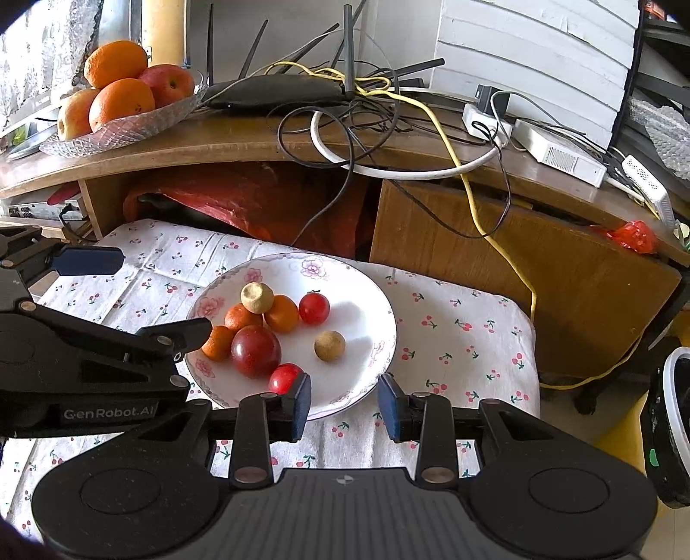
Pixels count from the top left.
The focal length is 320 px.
What is the distance between the camera and the cherry-print cloth at 453,328, in metres?
0.303 metres
what is distance of pixel 498,192 to the camera
Measure in metres.
0.282 metres
Give me the depth of pixel 502,107. Measure in metres.
0.313 metres
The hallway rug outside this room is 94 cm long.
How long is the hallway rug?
The hallway rug is 94 cm long.
what is distance of pixel 381,433 to the camera
Measure in metres.
0.231 metres
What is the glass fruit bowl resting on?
A wooden desk
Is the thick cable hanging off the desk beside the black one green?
No, the thick cable there is white.
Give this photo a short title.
Robot gripper facing a plate of small fruits
